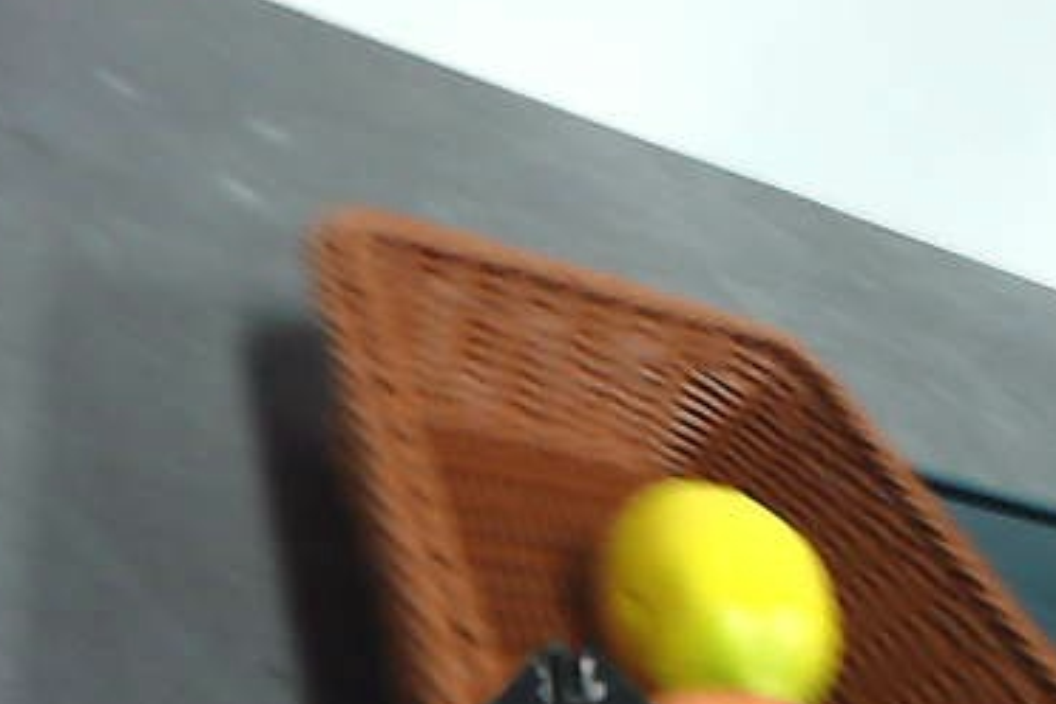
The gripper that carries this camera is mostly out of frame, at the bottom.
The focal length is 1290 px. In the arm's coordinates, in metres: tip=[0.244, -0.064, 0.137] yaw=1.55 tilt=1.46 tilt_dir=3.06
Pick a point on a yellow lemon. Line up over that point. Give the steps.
Yellow lemon: at (716, 589)
Going straight down, the gripper lands: below the image
Gap right in the image ≈ 0.072 m
Gap up in the image ≈ 0.150 m
Image right, in the arm's axes = (cos(yaw), sin(yaw)) = (cos(1.55), sin(1.55)) = (0.021, 1.000)
Image up, in the arm's axes = (-sin(yaw), cos(yaw)) = (-1.000, 0.021)
Move = gap right × image right + gap up × image up = 0.072 × (0.021, 1.000) + 0.150 × (-1.000, 0.021) = (-0.148, 0.075) m
Target = tip + move = (0.244, -0.064) + (-0.148, 0.075) = (0.096, 0.011) m
Length of the move = √((-0.148)² + 0.075²) = 0.166 m
Lined up before moving (within 0.02 m)? 0.166 ≥ 0.02, so no
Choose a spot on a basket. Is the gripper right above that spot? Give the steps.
Basket: at (495, 401)
Going straight down, the gripper lands: below the image
Gap right in the image ≈ 0.023 m
Gap up in the image ≈ 0.269 m
Image right, in the arm's axes = (cos(yaw), sin(yaw)) = (cos(1.55), sin(1.55)) = (0.021, 1.000)
Image up, in the arm's axes = (-sin(yaw), cos(yaw)) = (-1.000, 0.021)
Move = gap right × image right + gap up × image up = 0.023 × (0.021, 1.000) + 0.269 × (-1.000, 0.021) = (-0.269, 0.029) m
Target = tip + move = (0.244, -0.064) + (-0.269, 0.029) = (-0.025, -0.035) m
Length of the move = √((-0.269)² + 0.029²) = 0.271 m
Lined up (within 0.02 m)? 0.271 ≥ 0.02, so no
